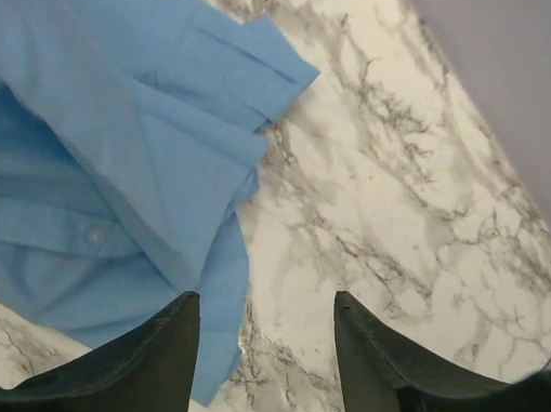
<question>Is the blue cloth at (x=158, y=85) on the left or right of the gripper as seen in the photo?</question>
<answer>left</answer>
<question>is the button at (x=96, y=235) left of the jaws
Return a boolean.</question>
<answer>true</answer>
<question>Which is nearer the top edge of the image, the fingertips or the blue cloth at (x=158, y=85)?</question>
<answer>the blue cloth at (x=158, y=85)</answer>
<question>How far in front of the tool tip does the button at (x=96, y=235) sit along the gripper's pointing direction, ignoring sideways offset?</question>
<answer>about 136 millimetres</answer>
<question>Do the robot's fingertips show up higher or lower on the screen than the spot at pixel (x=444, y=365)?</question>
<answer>higher</answer>
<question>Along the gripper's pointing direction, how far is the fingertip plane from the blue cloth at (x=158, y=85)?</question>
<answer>about 267 millimetres</answer>
